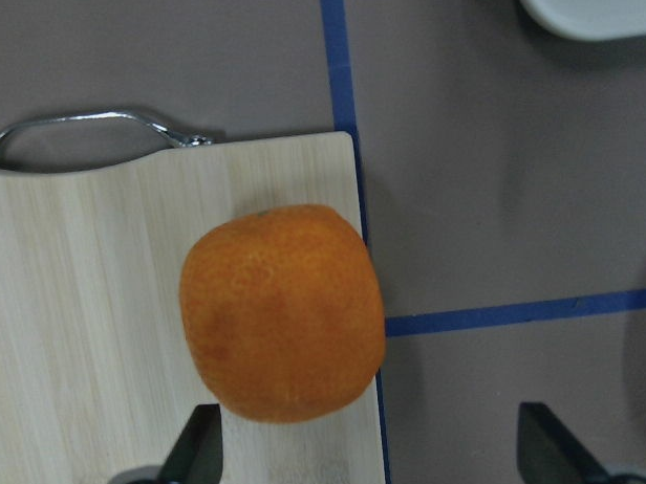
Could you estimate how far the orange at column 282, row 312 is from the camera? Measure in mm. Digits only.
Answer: 147
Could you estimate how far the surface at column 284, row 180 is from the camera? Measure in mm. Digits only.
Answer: 209
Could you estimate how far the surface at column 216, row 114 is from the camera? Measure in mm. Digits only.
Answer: 212
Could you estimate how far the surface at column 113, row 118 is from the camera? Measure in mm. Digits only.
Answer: 213
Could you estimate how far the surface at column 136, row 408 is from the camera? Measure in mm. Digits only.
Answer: 229
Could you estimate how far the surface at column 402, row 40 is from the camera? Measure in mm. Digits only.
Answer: 206
